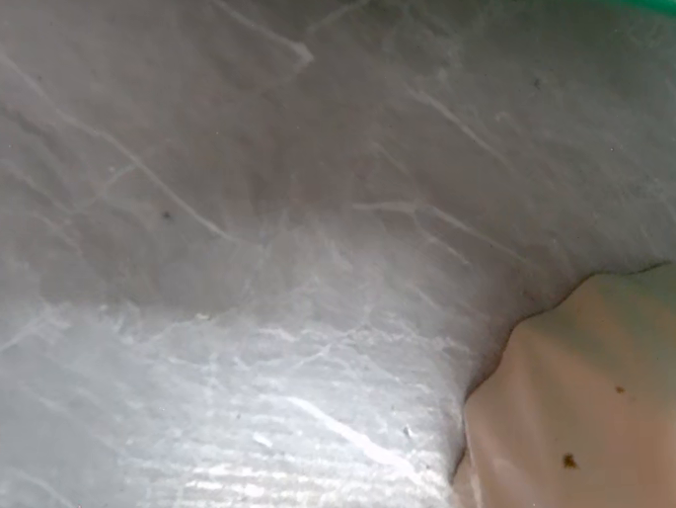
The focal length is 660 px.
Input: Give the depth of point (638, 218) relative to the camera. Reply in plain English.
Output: Point (638, 218) has a depth from the camera of 14.0cm.
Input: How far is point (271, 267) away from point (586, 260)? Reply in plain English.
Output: The vector from point (271, 267) to point (586, 260) has a length of 6.8cm.
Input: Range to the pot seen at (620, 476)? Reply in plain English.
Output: Relative to the camera, the pot seen at (620, 476) sits at a depth of 8.9cm.
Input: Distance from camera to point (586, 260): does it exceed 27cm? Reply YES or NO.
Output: NO.
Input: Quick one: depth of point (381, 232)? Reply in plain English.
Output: Point (381, 232) lies at roughly 14.1cm from the camera.
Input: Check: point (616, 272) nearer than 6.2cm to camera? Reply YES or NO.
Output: NO.
